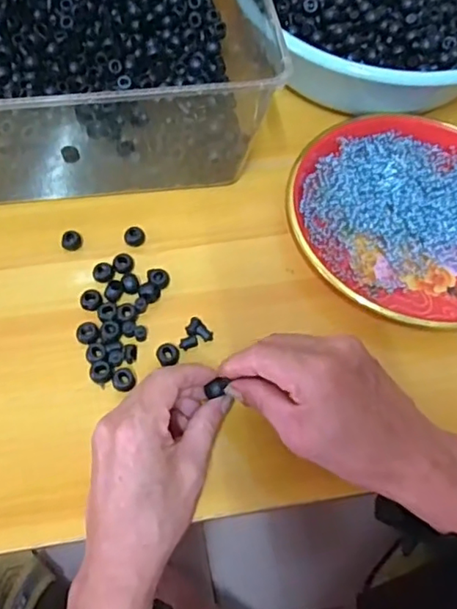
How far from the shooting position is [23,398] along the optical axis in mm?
424

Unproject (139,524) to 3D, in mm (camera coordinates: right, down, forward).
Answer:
(-54, 129, 349)

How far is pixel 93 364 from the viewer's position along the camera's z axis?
1.420 feet

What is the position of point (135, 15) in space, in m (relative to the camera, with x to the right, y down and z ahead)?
(-0.095, -0.297, 0.547)

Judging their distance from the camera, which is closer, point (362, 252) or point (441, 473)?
point (441, 473)

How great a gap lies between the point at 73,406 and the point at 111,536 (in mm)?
105

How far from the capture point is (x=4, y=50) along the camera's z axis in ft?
1.622

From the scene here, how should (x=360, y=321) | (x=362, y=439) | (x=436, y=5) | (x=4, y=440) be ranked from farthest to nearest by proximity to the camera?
1. (x=436, y=5)
2. (x=360, y=321)
3. (x=4, y=440)
4. (x=362, y=439)

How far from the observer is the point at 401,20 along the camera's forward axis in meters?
0.524

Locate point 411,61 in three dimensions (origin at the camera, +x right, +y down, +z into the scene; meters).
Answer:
(0.172, -0.229, 0.529)

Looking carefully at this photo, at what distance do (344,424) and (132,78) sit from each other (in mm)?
392

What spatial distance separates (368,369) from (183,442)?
0.412ft

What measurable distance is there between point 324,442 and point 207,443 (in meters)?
0.080

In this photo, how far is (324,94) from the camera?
56.0 cm

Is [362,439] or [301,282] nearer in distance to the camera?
[362,439]

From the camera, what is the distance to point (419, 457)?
1.134 feet

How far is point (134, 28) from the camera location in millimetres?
548

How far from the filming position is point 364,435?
0.339 m

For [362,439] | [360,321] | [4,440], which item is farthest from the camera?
[360,321]

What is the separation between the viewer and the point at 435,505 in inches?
13.50

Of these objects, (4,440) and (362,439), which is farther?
(4,440)

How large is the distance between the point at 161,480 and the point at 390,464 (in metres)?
0.132

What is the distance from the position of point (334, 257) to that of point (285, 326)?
7.4 centimetres
